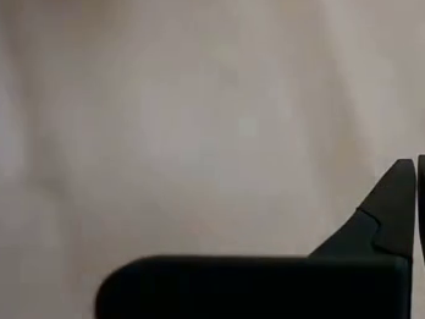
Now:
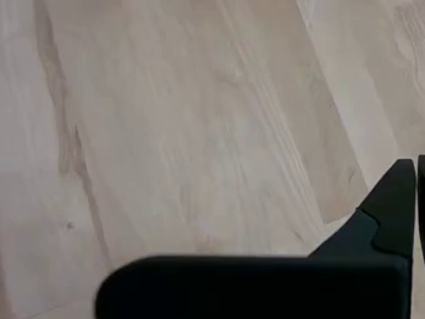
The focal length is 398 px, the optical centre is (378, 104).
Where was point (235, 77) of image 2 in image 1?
[239, 65]
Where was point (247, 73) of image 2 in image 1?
[253, 61]
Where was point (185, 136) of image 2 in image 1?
[181, 135]
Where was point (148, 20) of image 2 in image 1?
out of view
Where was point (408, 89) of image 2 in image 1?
out of view
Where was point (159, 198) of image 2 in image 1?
[151, 210]
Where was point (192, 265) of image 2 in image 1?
on the gripper
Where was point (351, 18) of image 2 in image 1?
out of view
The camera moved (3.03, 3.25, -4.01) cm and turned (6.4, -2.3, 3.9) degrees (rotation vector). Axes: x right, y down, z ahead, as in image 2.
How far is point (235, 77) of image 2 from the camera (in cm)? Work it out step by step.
Same point in image 1: (239, 65)
Lens distortion: small
Corrected for the turn = (239, 65) rotated by (-6.4, 2.3, -3.9) degrees = (256, 119)
Disparity in y = 119 − 77 = 42 px
Pixels from centre = 119 − 104 = 15 px
Depth = (focal length × move down − pixels from centre × move ahead) / disparity = (398 × 3.25 − 15 × (-4.01)) / 42 = (1293.5 − (-60.15)) / 42 = 1353.65 / 42 = 32.2 cm
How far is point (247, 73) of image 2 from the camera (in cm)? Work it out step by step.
Same point in image 1: (253, 61)
Lens distortion: small
Corrected for the turn = (253, 61) rotated by (-6.4, 2.3, -3.9) degrees = (270, 114)
Disparity in y = 114 − 73 = 41 px
Pixels from centre = 114 − 104 = 10 px
Depth = (focal length × move down − pixels from centre × move ahead) / disparity = (398 × 3.25 − 10 × (-4.01)) / 41 = (1293.5 − (-40.1)) / 41 = 1333.6 / 41 = 32.5 cm
